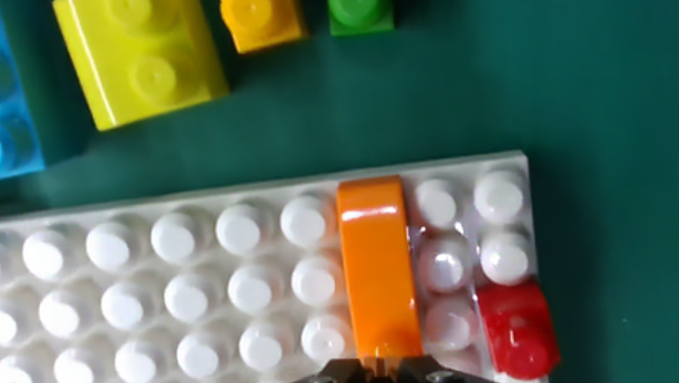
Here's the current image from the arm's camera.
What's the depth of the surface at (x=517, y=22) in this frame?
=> From the viewpoint of this photo, the surface at (x=517, y=22) is 348 mm away.
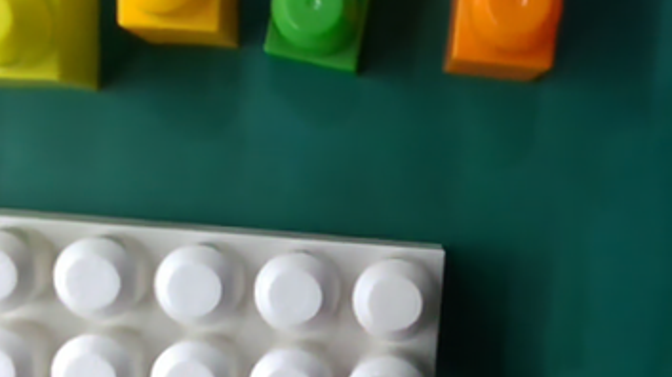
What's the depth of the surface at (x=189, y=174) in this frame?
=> From the viewpoint of this photo, the surface at (x=189, y=174) is 316 mm away.
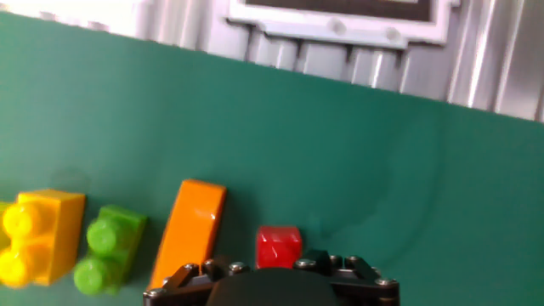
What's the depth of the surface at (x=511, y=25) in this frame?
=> From the viewpoint of this photo, the surface at (x=511, y=25) is 309 mm away.
